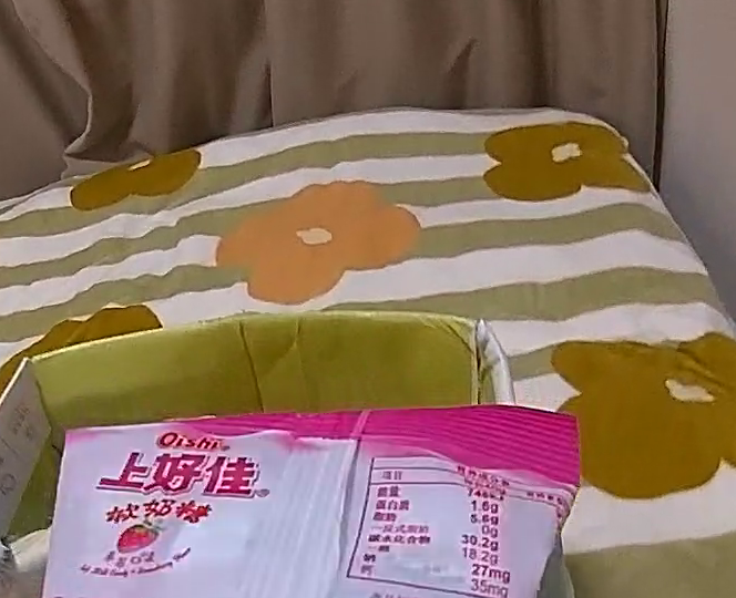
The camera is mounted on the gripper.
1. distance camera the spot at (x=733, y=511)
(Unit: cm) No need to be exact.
I'd say 47 centimetres.
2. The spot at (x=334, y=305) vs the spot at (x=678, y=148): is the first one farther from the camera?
No.
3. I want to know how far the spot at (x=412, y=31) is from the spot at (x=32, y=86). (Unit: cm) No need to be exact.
Just about 80 centimetres.
